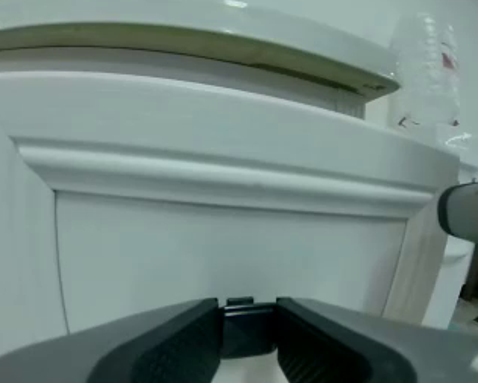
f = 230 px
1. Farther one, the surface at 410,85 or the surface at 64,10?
surface at 410,85
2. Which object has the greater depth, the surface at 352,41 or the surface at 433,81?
surface at 433,81
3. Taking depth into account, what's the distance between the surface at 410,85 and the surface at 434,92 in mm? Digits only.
90
